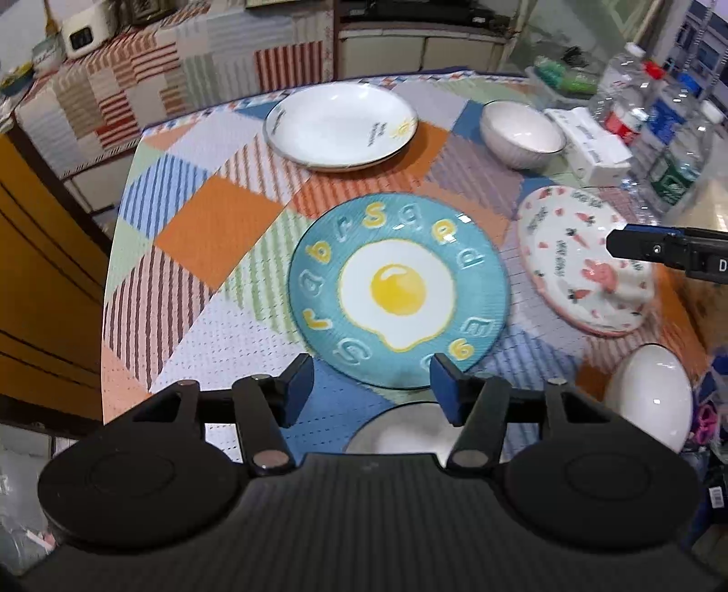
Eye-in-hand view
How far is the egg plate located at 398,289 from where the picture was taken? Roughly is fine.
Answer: It's about 0.32m away.
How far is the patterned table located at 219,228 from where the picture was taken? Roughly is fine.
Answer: It's about 0.36m away.
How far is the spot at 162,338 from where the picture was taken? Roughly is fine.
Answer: It's about 0.29m away.
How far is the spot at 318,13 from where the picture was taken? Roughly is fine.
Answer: It's about 0.91m away.
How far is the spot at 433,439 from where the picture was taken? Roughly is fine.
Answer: It's about 0.23m away.
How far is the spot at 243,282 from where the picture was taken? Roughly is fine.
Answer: It's about 0.33m away.
